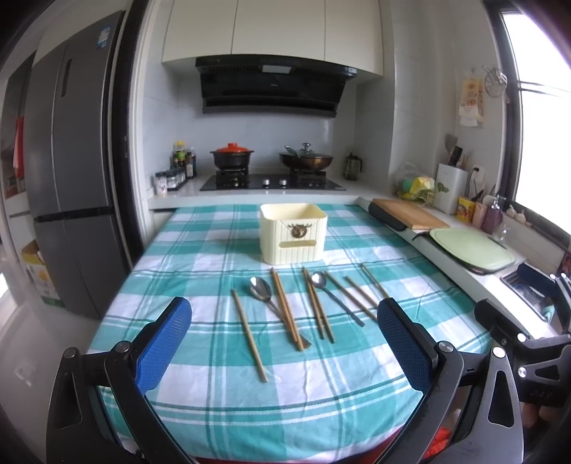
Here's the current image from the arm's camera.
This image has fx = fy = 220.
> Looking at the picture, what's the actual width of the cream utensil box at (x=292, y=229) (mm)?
167 millimetres
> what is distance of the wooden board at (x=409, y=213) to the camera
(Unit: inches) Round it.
31 inches
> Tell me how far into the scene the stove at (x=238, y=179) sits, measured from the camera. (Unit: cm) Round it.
117 centimetres
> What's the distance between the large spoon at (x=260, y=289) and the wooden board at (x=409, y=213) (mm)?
675 millimetres
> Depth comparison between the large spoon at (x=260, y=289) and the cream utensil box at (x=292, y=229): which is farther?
The cream utensil box
